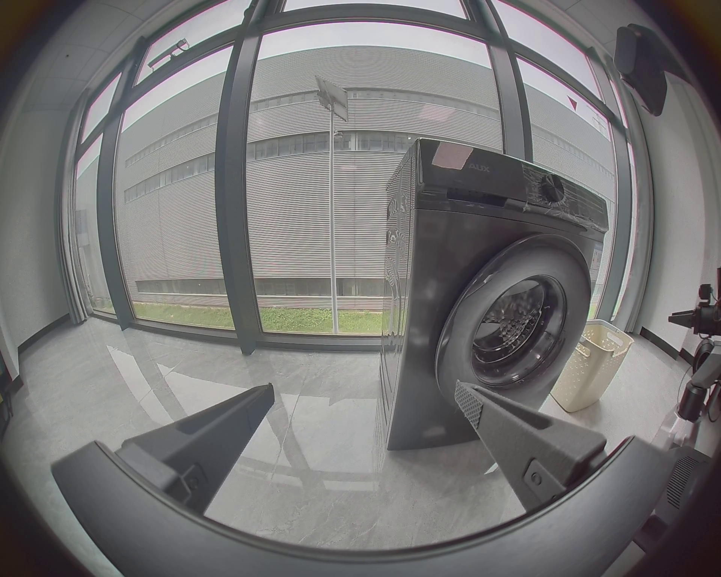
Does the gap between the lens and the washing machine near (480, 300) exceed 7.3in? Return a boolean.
True

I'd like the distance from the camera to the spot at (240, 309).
About 36.7in.

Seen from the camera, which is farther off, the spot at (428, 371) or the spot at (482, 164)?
The spot at (428, 371).

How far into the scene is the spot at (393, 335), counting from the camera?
About 19.7in.

